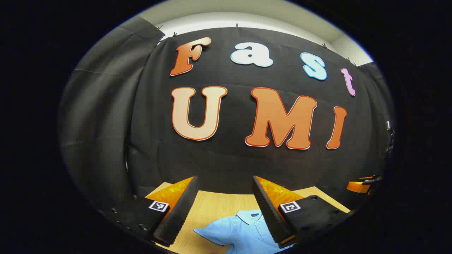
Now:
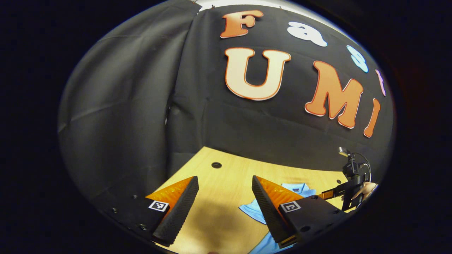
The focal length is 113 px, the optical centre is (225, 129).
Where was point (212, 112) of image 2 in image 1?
[164, 151]
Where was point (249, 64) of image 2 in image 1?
[191, 104]
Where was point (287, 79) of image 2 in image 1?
[225, 116]
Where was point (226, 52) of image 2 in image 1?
[172, 93]
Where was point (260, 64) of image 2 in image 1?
[200, 103]
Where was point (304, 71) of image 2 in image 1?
[242, 103]
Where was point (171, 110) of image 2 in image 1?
[130, 150]
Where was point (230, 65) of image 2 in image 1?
[175, 107]
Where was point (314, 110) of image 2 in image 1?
[255, 142]
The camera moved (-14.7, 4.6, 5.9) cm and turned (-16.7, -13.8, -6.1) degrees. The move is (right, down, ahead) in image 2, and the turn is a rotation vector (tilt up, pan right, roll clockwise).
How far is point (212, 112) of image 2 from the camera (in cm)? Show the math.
Same point in image 1: (164, 151)
Lens distortion: too large to triangulate
Depth ≈ 65.6 cm
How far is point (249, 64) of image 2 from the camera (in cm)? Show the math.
Same point in image 1: (191, 104)
Lens distortion: too large to triangulate
Depth ≈ 47.4 cm
